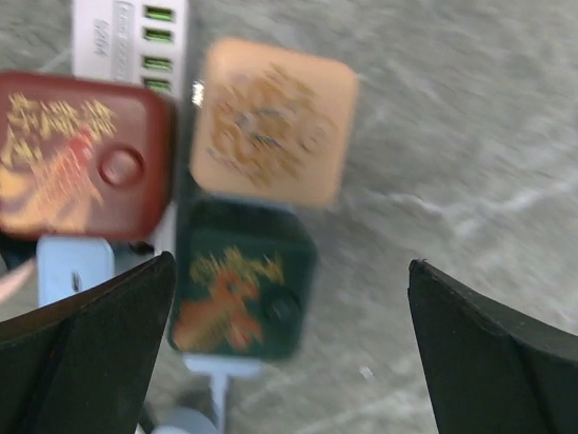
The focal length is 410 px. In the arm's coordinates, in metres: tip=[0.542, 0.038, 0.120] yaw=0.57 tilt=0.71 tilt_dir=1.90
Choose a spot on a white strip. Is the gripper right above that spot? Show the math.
White strip: at (130, 21)
Going straight down, the gripper lands at: (284, 255)
Gap right in the picture ≈ -0.059 m
Gap up in the picture ≈ 0.093 m
Picture right, in the arm's axes = (cos(yaw), sin(yaw)) = (cos(0.57), sin(0.57)) = (0.842, 0.540)
Picture up, in the arm's axes = (-sin(yaw), cos(yaw)) = (-0.540, 0.842)
Move = gap right × picture right + gap up × picture up = -0.059 × (0.842, 0.540) + 0.093 × (-0.540, 0.842) = (-0.100, 0.046) m
New position = tip + move = (0.542, 0.038) + (-0.100, 0.046) = (0.442, 0.084) m
Distance to move = √((-0.100)² + 0.046²) = 0.110 m
Lined up (within 0.02 m)? 0.110 ≥ 0.02, so no
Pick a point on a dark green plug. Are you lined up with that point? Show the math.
Dark green plug: at (245, 290)
Going straight down, the gripper lands at: (284, 255)
Gap right in the picture ≈ -0.016 m
Gap up in the picture ≈ -0.014 m
Picture right, in the arm's axes = (cos(yaw), sin(yaw)) = (cos(0.57), sin(0.57)) = (0.842, 0.540)
Picture up, in the arm's axes = (-sin(yaw), cos(yaw)) = (-0.540, 0.842)
Move = gap right × picture right + gap up × picture up = -0.016 × (0.842, 0.540) + (-0.014) × (-0.540, 0.842) = (-0.006, -0.020) m
New position = tip + move = (0.542, 0.038) + (-0.006, -0.020) = (0.536, 0.018) m
Distance to move = √((-0.006)² + (-0.020)²) = 0.021 m
Lined up (within 0.02 m)? 0.021 ≥ 0.02, so no
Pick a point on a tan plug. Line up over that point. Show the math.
Tan plug: at (272, 121)
Going straight down, the gripper lands at: (284, 255)
Gap right in the picture ≈ -0.005 m
Gap up in the picture ≈ 0.052 m
Picture right, in the arm's axes = (cos(yaw), sin(yaw)) = (cos(0.57), sin(0.57)) = (0.842, 0.540)
Picture up, in the arm's axes = (-sin(yaw), cos(yaw)) = (-0.540, 0.842)
Move = gap right × picture right + gap up × picture up = -0.005 × (0.842, 0.540) + 0.052 × (-0.540, 0.842) = (-0.032, 0.041) m
New position = tip + move = (0.542, 0.038) + (-0.032, 0.041) = (0.510, 0.079) m
Distance to move = √((-0.032)² + 0.041²) = 0.052 m
Lined up already (within 0.02 m)? 0.052 ≥ 0.02, so no
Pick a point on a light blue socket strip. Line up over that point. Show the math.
Light blue socket strip: at (72, 269)
Going straight down, the gripper lands at: (284, 255)
Gap right in the picture ≈ -0.083 m
Gap up in the picture ≈ -0.006 m
Picture right, in the arm's axes = (cos(yaw), sin(yaw)) = (cos(0.57), sin(0.57)) = (0.842, 0.540)
Picture up, in the arm's axes = (-sin(yaw), cos(yaw)) = (-0.540, 0.842)
Move = gap right × picture right + gap up × picture up = -0.083 × (0.842, 0.540) + (-0.006) × (-0.540, 0.842) = (-0.067, -0.050) m
New position = tip + move = (0.542, 0.038) + (-0.067, -0.050) = (0.475, -0.012) m
Distance to move = √((-0.067)² + (-0.050)²) = 0.084 m
Lined up already (within 0.02 m)? 0.084 ≥ 0.02, so no
